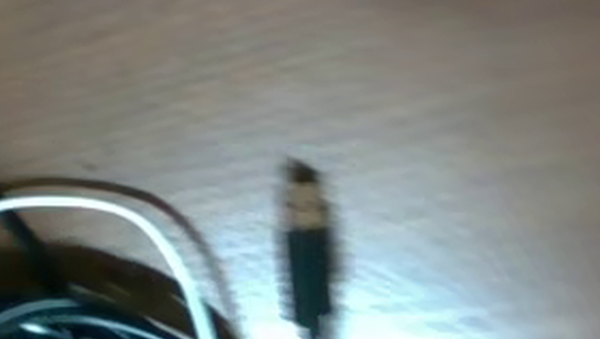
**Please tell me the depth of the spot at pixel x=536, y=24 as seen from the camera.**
About 19.1 centimetres.

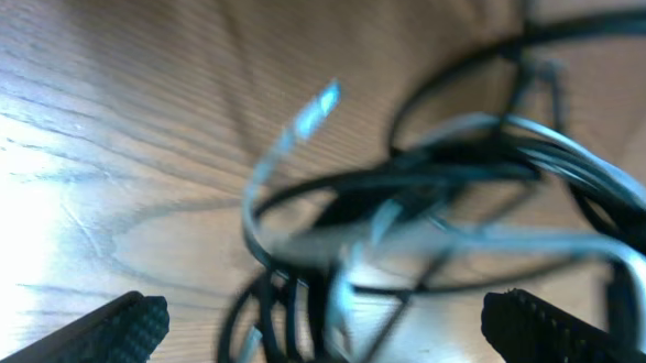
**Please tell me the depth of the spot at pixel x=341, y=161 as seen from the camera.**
About 27.3 centimetres.

